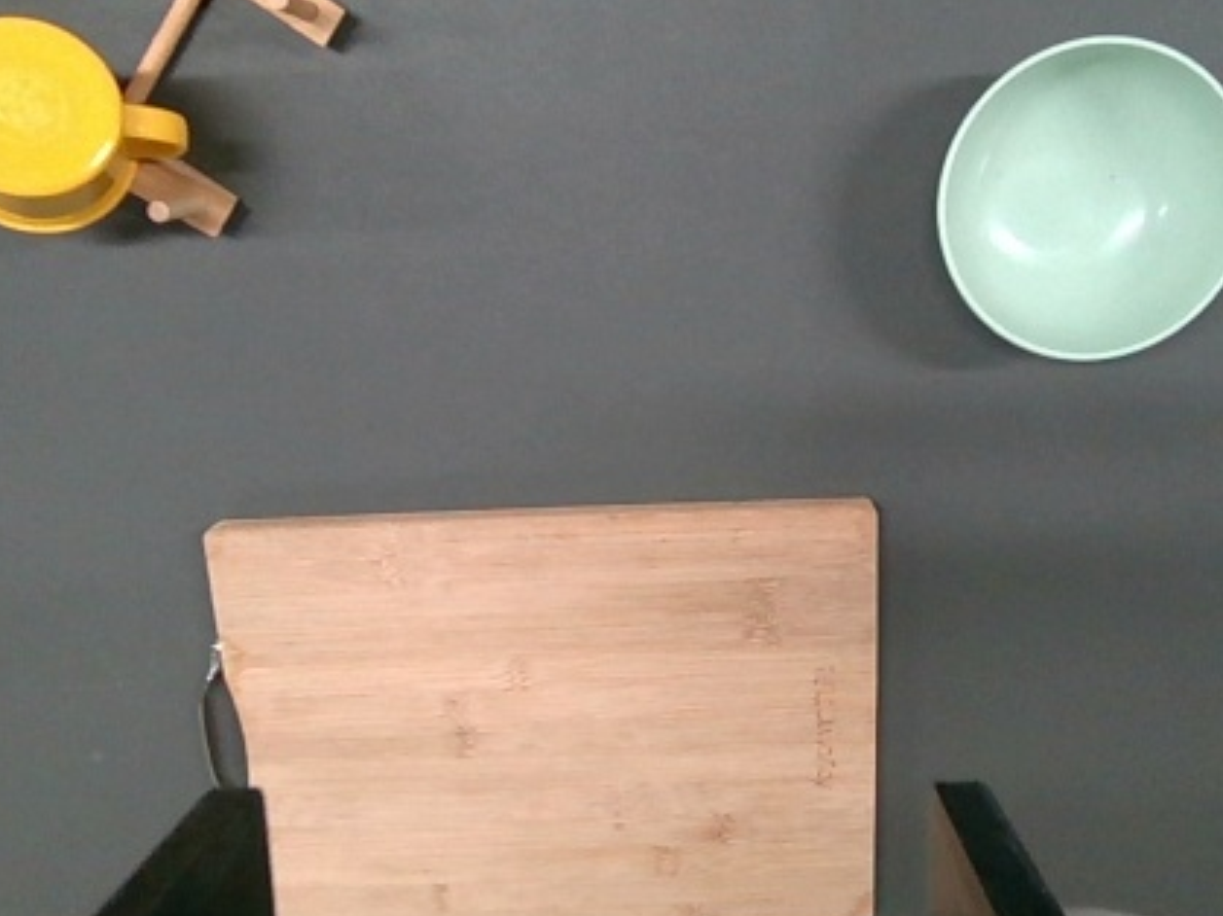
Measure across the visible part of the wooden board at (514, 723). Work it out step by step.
True size ≈ 32.3 cm
Endpoints: (247, 733), (874, 710)
Size in the image = sqrt((874 - 247)^2 + (733 - 710)^2) = 627 px
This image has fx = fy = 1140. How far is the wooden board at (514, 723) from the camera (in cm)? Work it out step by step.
Depth = focal length * true size / size in the image = 1140 * 32.3 / 627 = 58.7 cm
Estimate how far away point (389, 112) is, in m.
0.518
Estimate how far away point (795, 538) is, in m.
0.555
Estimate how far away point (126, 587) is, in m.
0.575
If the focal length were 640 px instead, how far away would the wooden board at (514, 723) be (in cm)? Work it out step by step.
Depth = focal length * true size / size in the image = 640 * 32.3 / 627 = 33.0 cm
